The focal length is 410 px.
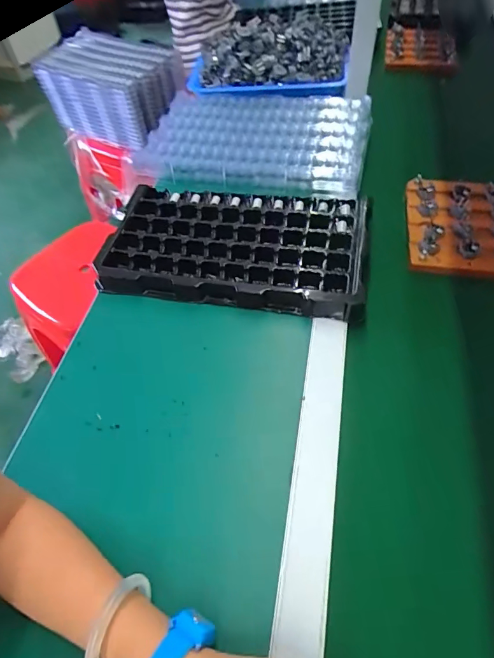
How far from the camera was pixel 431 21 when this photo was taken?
0.90m

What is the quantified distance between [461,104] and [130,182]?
854mm

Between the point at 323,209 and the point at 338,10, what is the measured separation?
2.289 ft

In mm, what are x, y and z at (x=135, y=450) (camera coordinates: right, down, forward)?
(-117, 128, 435)

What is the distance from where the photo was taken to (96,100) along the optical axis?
3.418 feet

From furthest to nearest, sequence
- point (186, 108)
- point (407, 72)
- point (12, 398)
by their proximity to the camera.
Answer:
point (12, 398)
point (407, 72)
point (186, 108)

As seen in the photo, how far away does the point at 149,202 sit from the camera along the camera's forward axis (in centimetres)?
62.7

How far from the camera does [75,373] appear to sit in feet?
1.61

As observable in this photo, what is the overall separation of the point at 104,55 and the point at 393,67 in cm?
71.3

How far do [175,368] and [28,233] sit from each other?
1568 millimetres

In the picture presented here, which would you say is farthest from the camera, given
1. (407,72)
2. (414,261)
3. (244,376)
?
(407,72)

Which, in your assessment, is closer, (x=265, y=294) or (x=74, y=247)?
(x=265, y=294)

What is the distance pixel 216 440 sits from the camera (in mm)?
436

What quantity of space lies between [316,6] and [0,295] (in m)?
1.41

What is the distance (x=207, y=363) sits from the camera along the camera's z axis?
0.49 metres

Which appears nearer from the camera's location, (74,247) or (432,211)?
(432,211)

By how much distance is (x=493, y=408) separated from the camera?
645mm

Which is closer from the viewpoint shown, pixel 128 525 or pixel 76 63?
pixel 128 525

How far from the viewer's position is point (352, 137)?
655mm

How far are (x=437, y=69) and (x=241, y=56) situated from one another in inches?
16.80

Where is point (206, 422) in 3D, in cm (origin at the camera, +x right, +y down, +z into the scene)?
(-4.4, 10.1, 44.7)

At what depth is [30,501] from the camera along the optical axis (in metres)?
0.35

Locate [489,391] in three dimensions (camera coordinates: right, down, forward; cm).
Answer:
(37.7, 9.6, 64.0)
